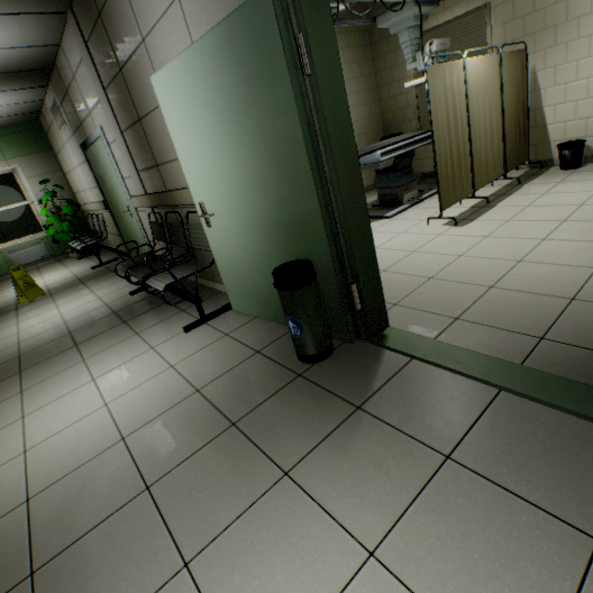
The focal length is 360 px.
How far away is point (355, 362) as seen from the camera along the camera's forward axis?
2.29m

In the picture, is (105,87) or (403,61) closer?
(105,87)

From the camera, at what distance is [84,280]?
21.1ft

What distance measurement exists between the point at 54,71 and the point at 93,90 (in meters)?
1.88

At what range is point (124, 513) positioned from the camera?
5.64 ft

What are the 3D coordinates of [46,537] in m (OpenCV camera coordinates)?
(-1.15, 1.10, 1.71)

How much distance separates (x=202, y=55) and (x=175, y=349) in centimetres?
219

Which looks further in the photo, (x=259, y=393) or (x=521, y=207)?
(x=521, y=207)

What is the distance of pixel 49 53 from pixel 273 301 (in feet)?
17.0

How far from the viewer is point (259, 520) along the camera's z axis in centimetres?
152

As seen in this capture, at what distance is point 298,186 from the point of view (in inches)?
82.2

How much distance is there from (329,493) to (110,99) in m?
4.76

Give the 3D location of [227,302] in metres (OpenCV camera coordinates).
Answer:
(-0.72, 0.06, 3.74)

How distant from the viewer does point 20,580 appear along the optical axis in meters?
1.56

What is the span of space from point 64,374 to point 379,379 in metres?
2.74

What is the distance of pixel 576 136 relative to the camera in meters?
4.98

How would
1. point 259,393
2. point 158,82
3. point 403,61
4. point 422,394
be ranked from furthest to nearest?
point 403,61, point 158,82, point 259,393, point 422,394

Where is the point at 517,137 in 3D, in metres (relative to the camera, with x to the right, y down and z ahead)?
(3.20, -2.31, 5.09)

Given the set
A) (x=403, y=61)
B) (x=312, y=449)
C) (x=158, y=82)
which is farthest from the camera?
(x=403, y=61)

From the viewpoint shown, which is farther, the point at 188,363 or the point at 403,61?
the point at 403,61

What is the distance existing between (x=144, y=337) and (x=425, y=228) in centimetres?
332

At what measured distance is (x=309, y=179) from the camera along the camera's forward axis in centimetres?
200

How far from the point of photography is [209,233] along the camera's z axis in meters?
3.09
